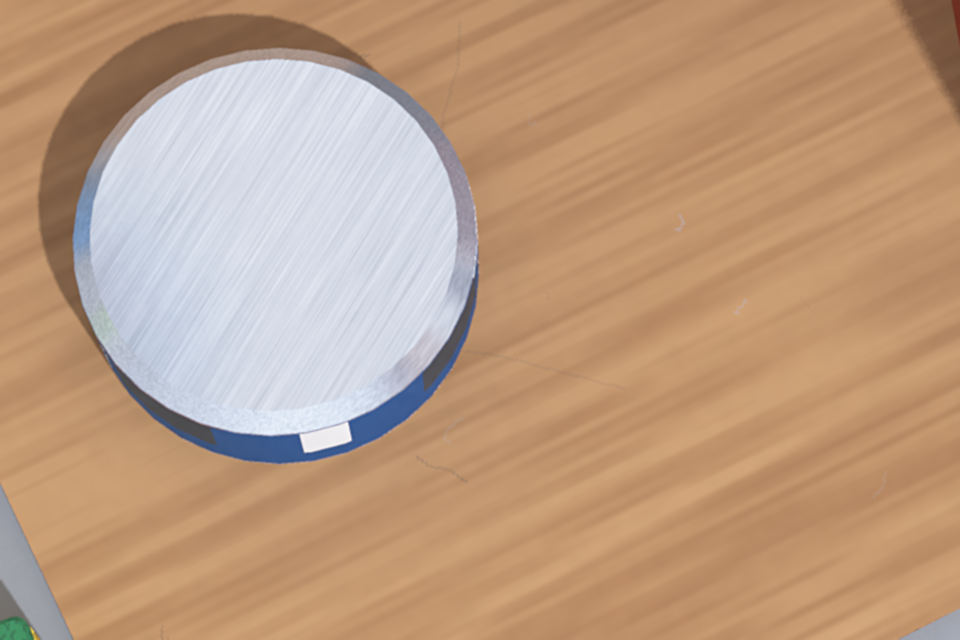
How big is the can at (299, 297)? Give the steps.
Physical size: about 8.8 cm
Edges: (197, 66), (365, 444)
Apparent size = sqrt((365 - 197)^2 + (444 - 66)^2) = 414 px
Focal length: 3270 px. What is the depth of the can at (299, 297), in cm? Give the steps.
Distance = focal length * physical size / apparent size = 3270 * 8.8 / 414 = 69.5 cm
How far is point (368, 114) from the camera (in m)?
0.690
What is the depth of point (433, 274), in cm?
68.0
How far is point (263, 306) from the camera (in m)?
0.679
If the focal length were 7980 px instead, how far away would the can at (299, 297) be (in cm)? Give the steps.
Distance = focal length * physical size / apparent size = 7980 * 8.8 / 414 = 169.6 cm
